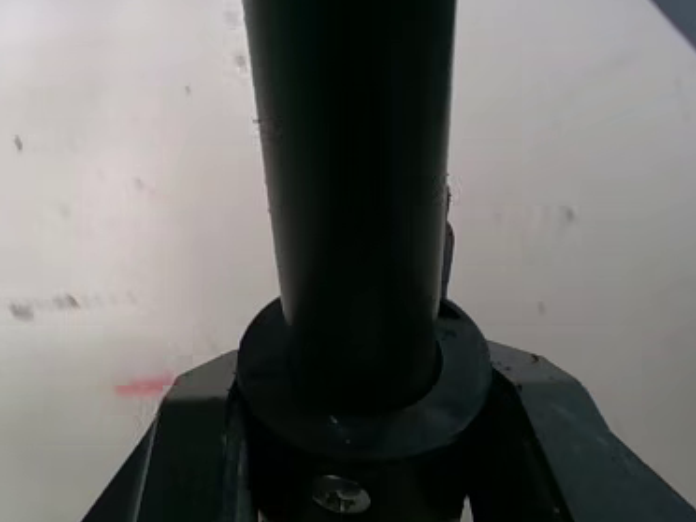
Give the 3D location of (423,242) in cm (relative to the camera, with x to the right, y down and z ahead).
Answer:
(0.6, -0.2, 6.6)

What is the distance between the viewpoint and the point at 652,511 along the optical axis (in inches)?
2.52

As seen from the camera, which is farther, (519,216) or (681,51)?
(681,51)

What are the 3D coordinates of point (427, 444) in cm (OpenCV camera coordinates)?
(0.7, 1.8, 7.2)

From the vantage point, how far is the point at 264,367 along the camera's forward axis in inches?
3.08

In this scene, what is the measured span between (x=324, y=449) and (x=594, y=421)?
1.02 inches

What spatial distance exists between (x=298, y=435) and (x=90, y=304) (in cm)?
7.5

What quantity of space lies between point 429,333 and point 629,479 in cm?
2.2

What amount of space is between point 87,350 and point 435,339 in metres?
0.074

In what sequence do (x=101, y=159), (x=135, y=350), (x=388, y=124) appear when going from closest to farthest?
(x=388, y=124)
(x=135, y=350)
(x=101, y=159)

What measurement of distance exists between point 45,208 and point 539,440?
119 millimetres

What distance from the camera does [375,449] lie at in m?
0.071

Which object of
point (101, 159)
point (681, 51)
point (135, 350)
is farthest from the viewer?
point (681, 51)

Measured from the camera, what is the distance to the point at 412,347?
0.071 m

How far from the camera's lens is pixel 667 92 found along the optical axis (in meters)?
0.195

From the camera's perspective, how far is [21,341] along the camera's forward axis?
0.415ft

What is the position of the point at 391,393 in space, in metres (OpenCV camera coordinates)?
(0.004, 0.013, 0.072)

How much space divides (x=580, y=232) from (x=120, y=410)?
0.315 feet

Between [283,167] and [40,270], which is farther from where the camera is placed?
[40,270]

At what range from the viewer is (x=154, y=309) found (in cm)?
13.2

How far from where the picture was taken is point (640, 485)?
66 millimetres

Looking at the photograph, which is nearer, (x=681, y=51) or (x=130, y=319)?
(x=130, y=319)

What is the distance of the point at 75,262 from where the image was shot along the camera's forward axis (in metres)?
0.141
